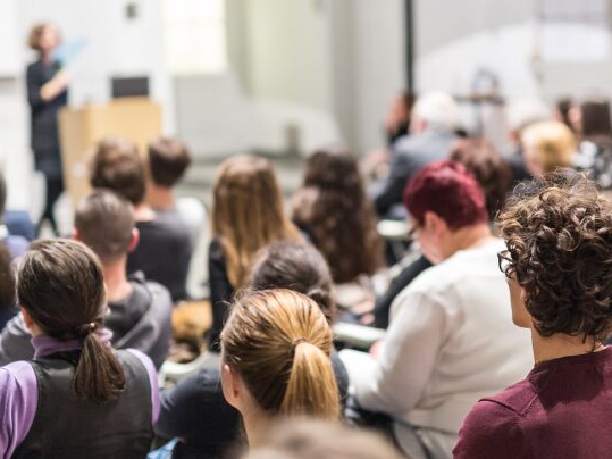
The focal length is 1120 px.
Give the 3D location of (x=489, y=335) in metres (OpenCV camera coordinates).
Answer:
(0.46, 0.26, 2.76)

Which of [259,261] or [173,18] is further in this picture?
[173,18]

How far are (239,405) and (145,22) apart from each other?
25.6 ft

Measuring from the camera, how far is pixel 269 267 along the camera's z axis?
290 cm

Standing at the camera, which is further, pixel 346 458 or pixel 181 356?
pixel 181 356

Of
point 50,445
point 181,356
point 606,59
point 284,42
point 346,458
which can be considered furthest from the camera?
point 284,42

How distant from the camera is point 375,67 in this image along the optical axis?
11.0 m

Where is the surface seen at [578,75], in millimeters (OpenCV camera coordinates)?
(2220, -1254, 9020)

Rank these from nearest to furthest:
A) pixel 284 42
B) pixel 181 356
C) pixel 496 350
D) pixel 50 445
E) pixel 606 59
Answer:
pixel 50 445
pixel 496 350
pixel 181 356
pixel 606 59
pixel 284 42

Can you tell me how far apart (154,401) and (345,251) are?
7.70ft

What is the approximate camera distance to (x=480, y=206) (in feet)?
10.8

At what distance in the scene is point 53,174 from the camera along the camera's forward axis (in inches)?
314

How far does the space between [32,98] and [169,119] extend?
197 cm

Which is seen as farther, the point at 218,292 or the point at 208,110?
the point at 208,110

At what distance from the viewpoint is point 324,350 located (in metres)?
2.11

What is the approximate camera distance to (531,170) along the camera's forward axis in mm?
5425

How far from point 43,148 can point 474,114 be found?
12.7 ft

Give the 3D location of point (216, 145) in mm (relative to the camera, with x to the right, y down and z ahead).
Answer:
(-964, -898, 12064)

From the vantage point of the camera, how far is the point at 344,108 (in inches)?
442

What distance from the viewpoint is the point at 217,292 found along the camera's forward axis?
13.0ft

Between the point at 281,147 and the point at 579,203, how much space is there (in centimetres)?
997

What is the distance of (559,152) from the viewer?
5249 mm

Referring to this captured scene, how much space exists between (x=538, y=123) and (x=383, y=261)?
5.68 ft
